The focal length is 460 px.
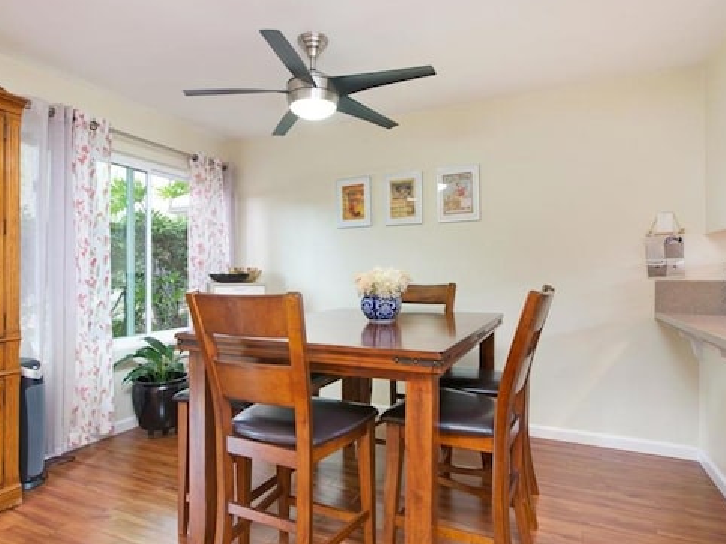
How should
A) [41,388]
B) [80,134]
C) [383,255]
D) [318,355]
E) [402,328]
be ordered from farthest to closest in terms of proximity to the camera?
[383,255], [80,134], [41,388], [402,328], [318,355]

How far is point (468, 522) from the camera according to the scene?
2040 mm

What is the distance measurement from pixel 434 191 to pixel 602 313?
1414mm

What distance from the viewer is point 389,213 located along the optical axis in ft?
12.0

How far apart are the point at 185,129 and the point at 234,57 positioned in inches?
54.5

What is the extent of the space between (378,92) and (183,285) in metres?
2.19

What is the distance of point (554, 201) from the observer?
3.14 meters

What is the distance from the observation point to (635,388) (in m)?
2.95

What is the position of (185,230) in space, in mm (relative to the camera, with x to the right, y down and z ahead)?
(-1498, -353, 3854)

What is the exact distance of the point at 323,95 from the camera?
218cm

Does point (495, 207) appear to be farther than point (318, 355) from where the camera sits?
Yes

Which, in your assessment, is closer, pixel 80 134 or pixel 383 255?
pixel 80 134

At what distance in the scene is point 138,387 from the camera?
3111 millimetres

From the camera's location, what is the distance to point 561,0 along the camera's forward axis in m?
2.15

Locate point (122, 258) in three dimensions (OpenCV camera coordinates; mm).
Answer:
(-1798, -100, 3400)

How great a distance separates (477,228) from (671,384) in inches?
60.3

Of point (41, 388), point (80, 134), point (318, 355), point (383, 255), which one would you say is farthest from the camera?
point (383, 255)

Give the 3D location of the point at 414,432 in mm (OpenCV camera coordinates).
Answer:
(158, 495, 1426)

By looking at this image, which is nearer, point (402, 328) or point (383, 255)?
point (402, 328)

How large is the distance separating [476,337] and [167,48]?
2.26 m

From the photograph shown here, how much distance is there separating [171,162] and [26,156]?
1.19 m

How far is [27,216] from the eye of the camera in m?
2.58

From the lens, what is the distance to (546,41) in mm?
2512
